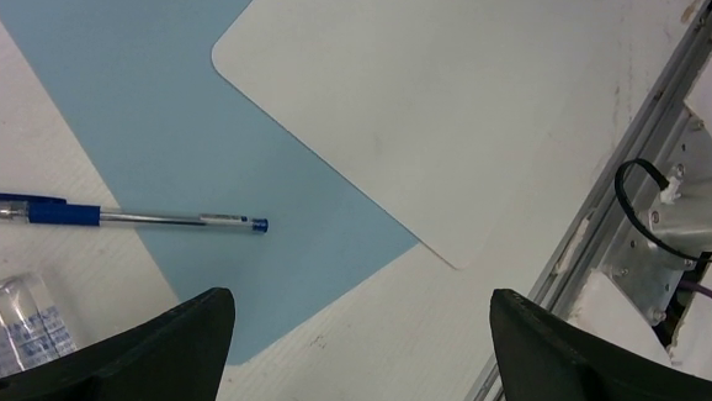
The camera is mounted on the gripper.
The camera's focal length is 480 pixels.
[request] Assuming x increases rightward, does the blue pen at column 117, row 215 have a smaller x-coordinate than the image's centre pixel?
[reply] Yes.
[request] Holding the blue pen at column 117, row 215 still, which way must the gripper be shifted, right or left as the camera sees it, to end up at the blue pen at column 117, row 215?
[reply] Left.
